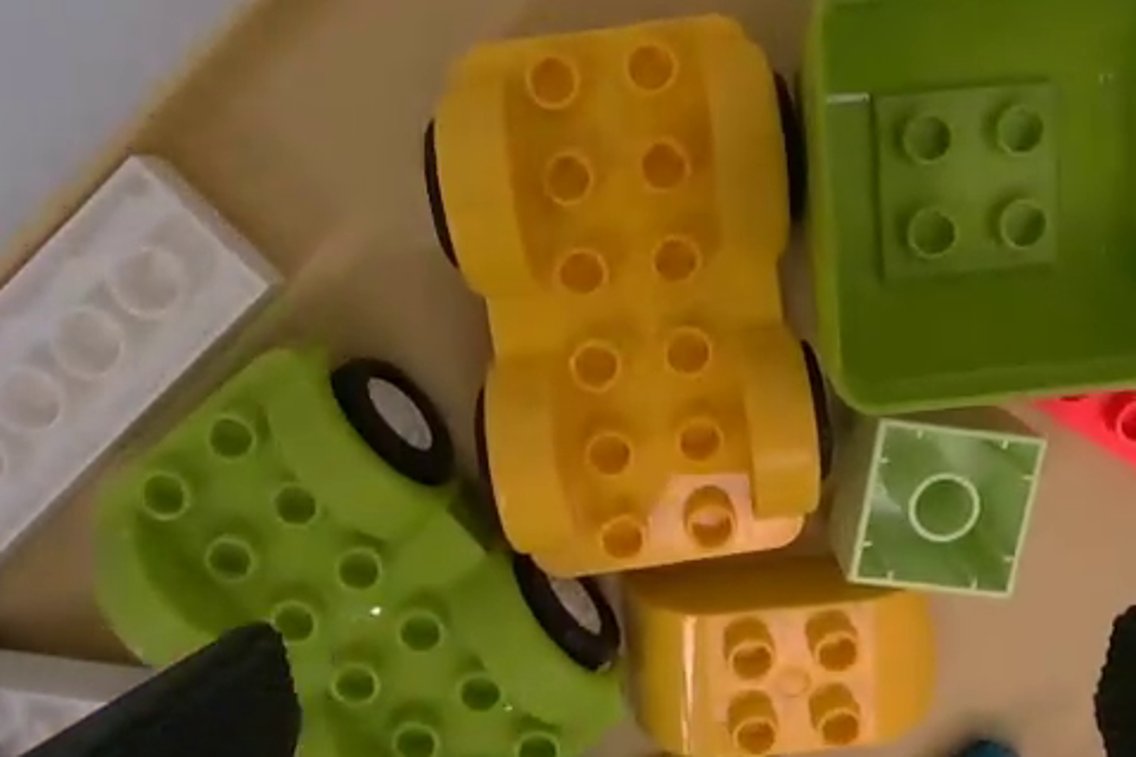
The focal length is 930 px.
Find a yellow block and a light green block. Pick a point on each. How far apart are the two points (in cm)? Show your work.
Yellow block: at (608, 157), depth ~ 15.8 cm
Light green block: at (935, 499), depth ~ 17.5 cm
Gap in the image plane ~ 8.6 cm
Depth gap = 17.5 - 15.8 = 1.7 cm
Distance = sqrt(gap in the image plane**2 + depth gap**2) = sqrt(8.6**2 + 1.7**2) = 8.8 cm
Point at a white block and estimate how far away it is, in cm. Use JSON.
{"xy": [143, 276], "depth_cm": 16.9}
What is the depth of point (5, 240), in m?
0.182
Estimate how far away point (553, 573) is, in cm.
17.3
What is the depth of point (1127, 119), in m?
0.157
